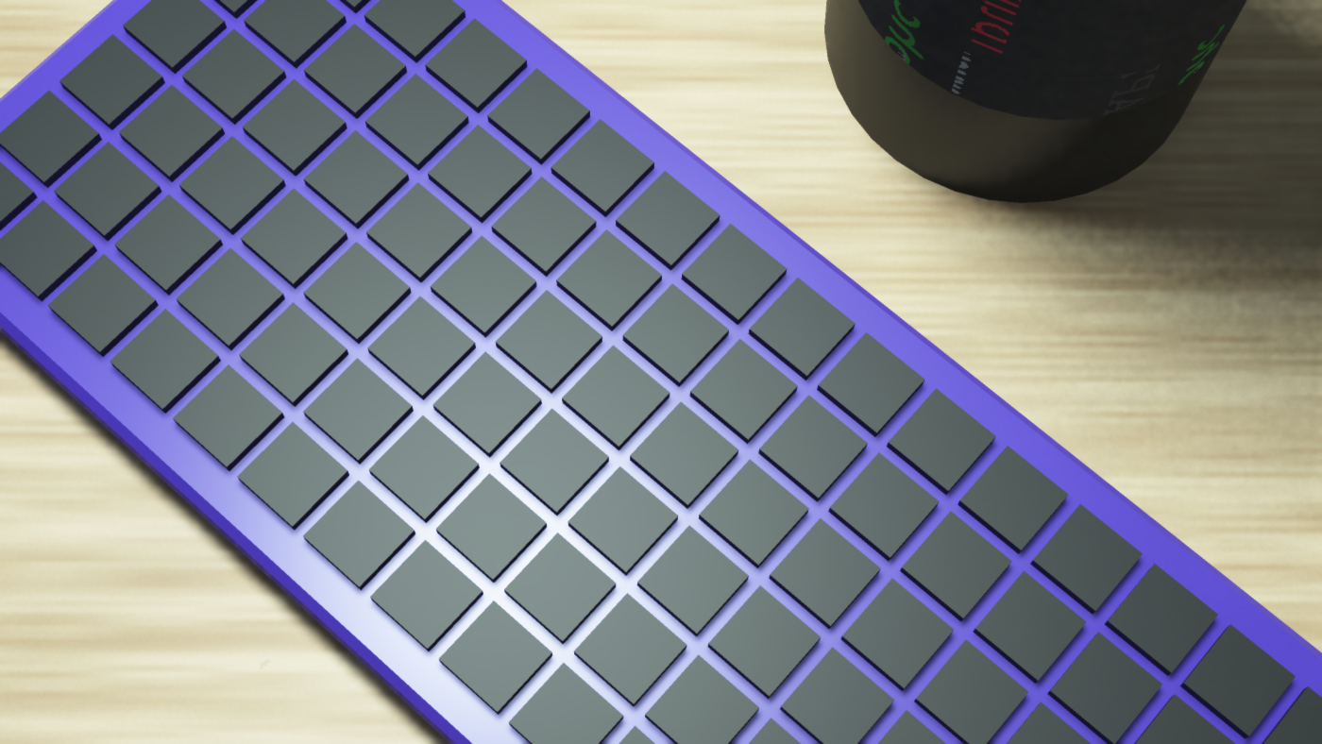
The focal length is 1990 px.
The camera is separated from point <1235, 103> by forty-six centimetres.
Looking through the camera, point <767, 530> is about forty-one centimetres away.
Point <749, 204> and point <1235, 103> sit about twelve centimetres from each other.
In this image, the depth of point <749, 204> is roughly forty-four centimetres.
